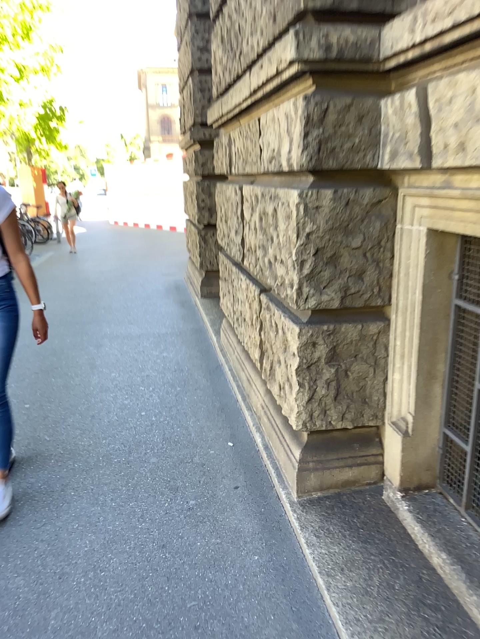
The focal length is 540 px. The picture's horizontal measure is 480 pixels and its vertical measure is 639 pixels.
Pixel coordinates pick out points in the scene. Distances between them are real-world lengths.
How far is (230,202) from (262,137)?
951mm

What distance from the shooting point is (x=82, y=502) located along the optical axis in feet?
7.74

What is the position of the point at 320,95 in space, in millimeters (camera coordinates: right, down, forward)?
(275, -777, 1866)

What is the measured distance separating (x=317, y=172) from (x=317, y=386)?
82 centimetres

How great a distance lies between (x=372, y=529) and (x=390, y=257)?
102cm

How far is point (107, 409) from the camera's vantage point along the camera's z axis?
3301mm

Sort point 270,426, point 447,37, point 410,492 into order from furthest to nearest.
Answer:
point 270,426
point 410,492
point 447,37

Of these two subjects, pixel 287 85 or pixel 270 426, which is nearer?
pixel 287 85

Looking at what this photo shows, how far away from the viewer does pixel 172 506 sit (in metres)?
2.29

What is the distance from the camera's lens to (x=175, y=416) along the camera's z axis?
3.16m

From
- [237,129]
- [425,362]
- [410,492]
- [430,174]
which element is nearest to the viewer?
[430,174]

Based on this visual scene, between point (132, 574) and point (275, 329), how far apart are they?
1118 millimetres

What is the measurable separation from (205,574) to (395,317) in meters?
1.15

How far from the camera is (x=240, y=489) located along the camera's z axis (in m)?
2.39

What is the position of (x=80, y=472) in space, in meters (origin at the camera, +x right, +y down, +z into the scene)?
(-0.78, 0.75, 2.60)

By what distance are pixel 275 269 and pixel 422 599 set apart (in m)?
1.32

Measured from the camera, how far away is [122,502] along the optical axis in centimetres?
235

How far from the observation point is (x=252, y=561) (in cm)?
193

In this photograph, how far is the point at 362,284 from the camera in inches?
80.0

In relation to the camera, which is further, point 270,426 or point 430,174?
point 270,426

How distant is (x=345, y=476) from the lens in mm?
2229

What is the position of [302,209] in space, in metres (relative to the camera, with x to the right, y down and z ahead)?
(0.22, -0.39, 1.92)

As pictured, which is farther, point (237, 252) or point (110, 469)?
point (237, 252)
